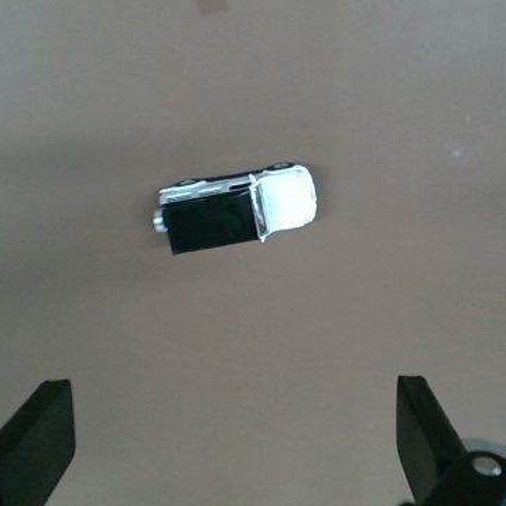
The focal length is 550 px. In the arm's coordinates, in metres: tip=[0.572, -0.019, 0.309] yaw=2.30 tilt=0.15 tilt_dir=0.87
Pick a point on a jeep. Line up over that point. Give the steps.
Jeep: pixel (238, 208)
Going straight down, the gripper lands at: (251, 176)
Error right in the image ≈ -0.011 m
Error up in the image ≈ -0.021 m
Image right, in the arm's axes = (cos(yaw), sin(yaw)) = (cos(2.30), sin(2.30)) = (-0.666, 0.746)
Image up, in the arm's axes = (-sin(yaw), cos(yaw)) = (-0.746, -0.666)
Move = error right · image right + error up · image up = -0.011 · (-0.666, 0.746) + (-0.021) · (-0.746, -0.666) = (0.023, 0.006) m
New position = tip + move = (0.572, -0.019) + (0.023, 0.006) = (0.595, -0.013) m
Distance to move = √(0.023² + 0.006²) = 0.024 m
Lined up before the move (within 0.02 m)? 0.024 ≥ 0.02, so no
